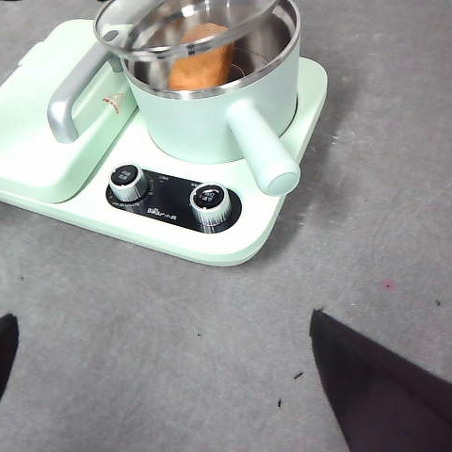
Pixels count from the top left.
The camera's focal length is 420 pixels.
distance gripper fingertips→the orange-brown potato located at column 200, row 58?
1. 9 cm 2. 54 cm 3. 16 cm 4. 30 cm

4.

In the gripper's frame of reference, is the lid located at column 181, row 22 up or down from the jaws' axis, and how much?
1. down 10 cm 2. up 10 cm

2.

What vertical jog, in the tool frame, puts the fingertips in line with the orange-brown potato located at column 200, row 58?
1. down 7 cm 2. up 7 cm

2.

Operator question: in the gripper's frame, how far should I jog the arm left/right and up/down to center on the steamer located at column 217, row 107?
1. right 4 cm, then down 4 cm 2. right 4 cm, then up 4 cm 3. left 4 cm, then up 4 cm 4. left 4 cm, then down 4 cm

2.

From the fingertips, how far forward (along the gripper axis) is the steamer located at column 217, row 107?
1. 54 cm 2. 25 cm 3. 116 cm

2.

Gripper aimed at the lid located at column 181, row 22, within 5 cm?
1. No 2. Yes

1.

